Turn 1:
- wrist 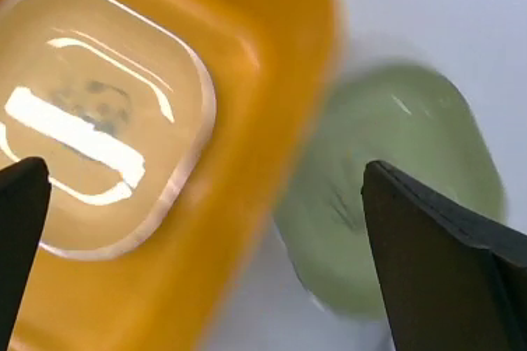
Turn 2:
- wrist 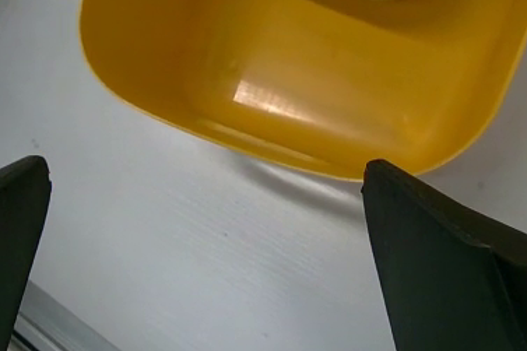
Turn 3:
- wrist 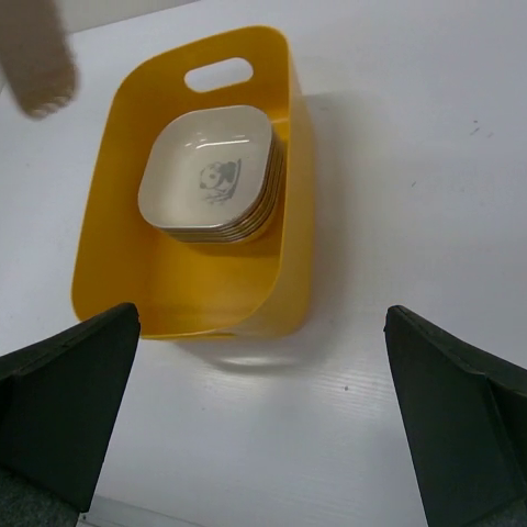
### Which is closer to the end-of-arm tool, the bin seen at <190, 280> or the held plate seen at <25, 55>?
the held plate

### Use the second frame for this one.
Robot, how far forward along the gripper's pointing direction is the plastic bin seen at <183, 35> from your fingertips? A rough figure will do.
around 189 mm

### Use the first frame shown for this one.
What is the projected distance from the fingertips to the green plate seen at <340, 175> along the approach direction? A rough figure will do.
around 115 mm

